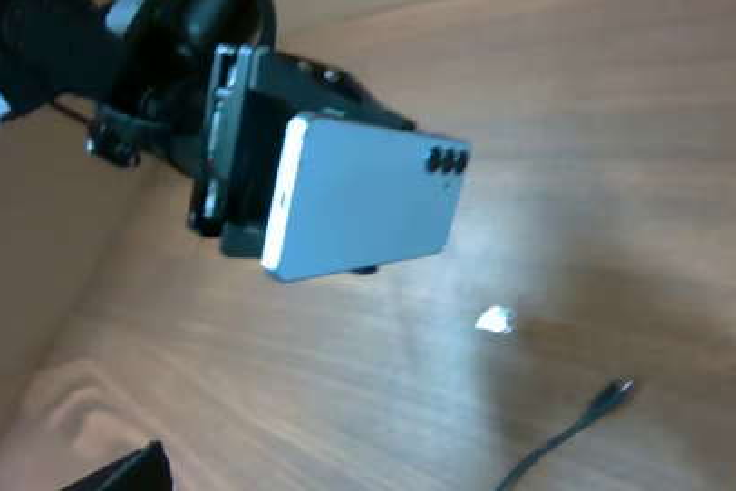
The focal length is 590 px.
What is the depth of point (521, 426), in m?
0.411
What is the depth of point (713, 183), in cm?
41.4
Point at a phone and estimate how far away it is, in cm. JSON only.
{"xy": [370, 178], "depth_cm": 27.2}
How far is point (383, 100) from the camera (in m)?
0.680
